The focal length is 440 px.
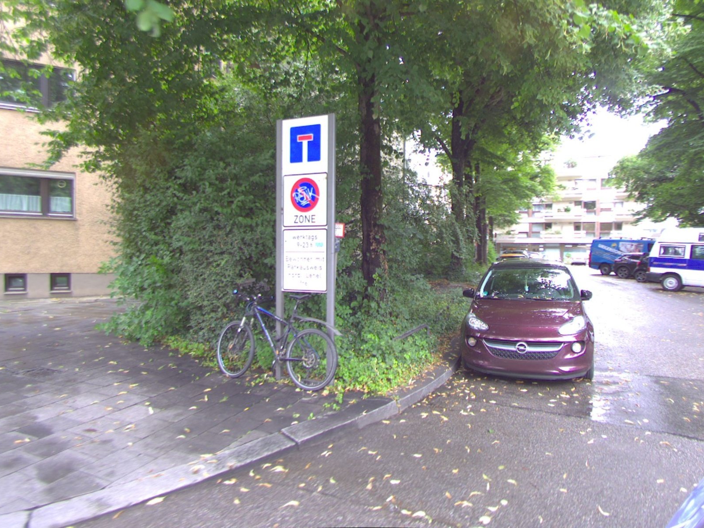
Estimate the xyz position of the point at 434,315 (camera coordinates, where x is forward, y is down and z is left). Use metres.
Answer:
(8.22, 0.94, -1.58)

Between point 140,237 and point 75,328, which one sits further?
point 75,328

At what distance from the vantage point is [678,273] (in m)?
16.0

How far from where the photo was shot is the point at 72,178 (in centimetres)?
1250

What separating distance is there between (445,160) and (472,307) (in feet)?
6.43

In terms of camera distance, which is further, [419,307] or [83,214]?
[83,214]

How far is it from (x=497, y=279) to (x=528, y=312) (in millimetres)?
2812

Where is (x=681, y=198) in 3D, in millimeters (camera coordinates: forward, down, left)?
(25331, -3783, -19728)

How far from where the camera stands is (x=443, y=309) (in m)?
8.69

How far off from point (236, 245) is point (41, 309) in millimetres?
7147

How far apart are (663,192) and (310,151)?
91.0ft

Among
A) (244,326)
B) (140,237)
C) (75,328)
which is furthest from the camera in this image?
(75,328)

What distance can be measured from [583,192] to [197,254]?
59.1 m

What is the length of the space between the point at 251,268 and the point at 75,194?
9270 mm

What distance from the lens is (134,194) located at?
730 cm

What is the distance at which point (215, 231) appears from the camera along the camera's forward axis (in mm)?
6069

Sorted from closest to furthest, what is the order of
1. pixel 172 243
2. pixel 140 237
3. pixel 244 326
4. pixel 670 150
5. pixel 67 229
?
pixel 244 326 → pixel 172 243 → pixel 140 237 → pixel 67 229 → pixel 670 150

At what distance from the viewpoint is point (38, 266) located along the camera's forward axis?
1224cm

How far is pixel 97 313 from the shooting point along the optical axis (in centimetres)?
1001

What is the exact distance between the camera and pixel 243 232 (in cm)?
598

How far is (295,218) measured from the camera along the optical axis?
197 inches

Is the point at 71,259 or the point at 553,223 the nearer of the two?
the point at 71,259

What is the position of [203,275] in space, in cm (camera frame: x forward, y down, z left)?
(622, 15, 207)
